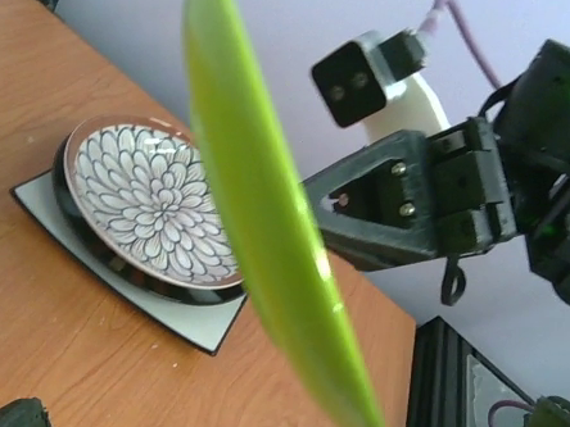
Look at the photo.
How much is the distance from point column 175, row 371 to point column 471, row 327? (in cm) 49.3 cm
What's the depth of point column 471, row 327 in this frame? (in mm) 738 mm
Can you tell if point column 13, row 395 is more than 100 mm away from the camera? Yes
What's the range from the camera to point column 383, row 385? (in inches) 22.5 in
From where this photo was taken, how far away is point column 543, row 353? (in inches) 28.5 in
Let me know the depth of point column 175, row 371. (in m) 0.415 m
